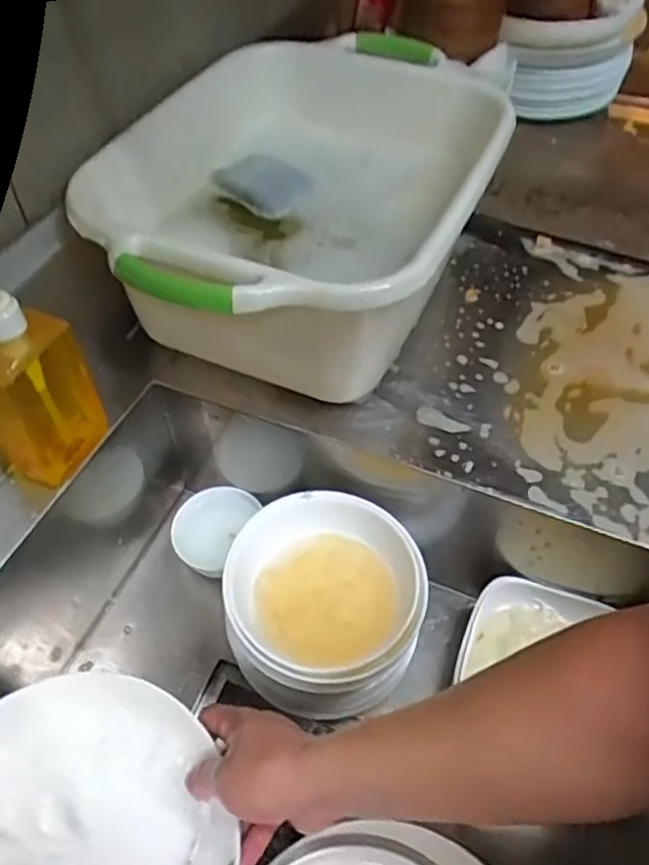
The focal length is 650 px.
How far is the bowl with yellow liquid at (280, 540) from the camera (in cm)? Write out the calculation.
Edges: (221, 587), (428, 587)
True span ≈ 19.8 cm
Span in pixels = 428 - 221 = 207 px
Distance from the camera = focal length * true span / span in pixels = 650 * 19.8 / 207 = 62.2 cm
